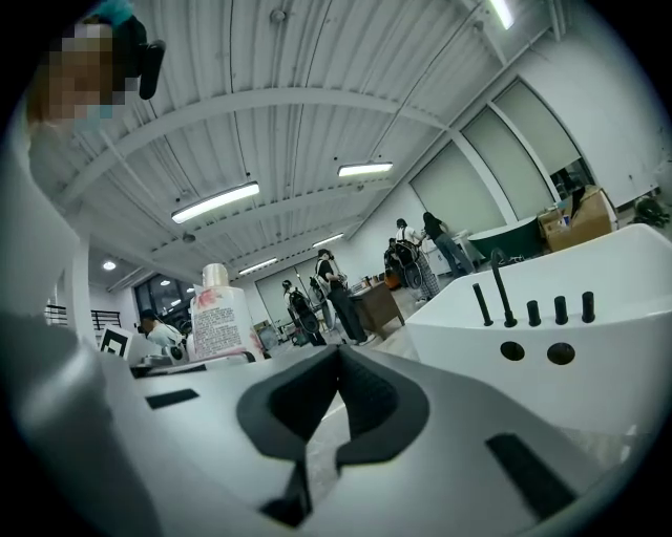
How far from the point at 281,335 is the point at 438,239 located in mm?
5515

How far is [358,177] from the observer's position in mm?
3351

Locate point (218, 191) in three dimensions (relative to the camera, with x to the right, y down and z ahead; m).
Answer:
(-1.763, -1.137, 1.873)

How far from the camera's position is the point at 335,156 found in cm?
241.2

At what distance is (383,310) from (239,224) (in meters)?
2.911

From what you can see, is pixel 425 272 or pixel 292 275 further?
pixel 292 275

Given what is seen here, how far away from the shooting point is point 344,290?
2.590 meters

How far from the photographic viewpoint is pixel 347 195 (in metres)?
3.445

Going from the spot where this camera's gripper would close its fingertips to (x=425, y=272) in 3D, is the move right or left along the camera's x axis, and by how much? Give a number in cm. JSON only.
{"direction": "right", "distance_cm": 158.6}

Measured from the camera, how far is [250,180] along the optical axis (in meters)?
2.050

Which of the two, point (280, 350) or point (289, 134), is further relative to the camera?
point (280, 350)

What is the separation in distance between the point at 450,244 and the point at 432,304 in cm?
221.0

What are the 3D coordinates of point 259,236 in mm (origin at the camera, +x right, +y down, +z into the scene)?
(-2004, -812, 3754)

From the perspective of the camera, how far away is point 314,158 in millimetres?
2260

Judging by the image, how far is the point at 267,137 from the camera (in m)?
1.534

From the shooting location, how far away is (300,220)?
406.0cm

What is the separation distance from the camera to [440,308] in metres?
1.119

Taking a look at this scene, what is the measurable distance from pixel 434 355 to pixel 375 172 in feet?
12.526

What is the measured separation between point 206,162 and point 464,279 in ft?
10.045

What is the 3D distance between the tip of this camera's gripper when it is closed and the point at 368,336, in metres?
2.761

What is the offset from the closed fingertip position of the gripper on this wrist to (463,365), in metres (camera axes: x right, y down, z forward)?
(0.749, 0.526, 0.600)

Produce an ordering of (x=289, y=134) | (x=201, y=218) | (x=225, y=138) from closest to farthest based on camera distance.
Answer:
(x=225, y=138)
(x=289, y=134)
(x=201, y=218)

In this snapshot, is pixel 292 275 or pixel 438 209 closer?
pixel 438 209

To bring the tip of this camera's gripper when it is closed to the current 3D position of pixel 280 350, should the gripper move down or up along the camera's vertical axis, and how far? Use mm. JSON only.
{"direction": "down", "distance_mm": 2421}

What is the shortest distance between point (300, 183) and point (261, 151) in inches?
41.04

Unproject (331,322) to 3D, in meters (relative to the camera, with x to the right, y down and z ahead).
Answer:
(-0.117, 0.878, 2.477)

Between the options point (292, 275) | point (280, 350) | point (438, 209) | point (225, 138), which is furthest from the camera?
point (292, 275)
